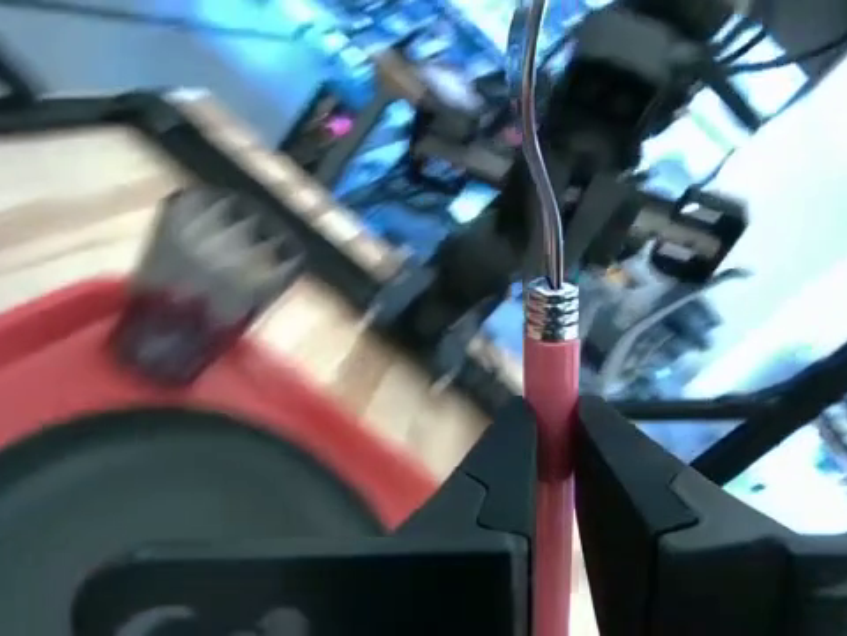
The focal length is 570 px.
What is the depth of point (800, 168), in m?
3.63
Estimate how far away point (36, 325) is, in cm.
33.7
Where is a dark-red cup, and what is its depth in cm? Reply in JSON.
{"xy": [196, 292], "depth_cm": 35.2}
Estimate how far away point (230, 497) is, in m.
0.34
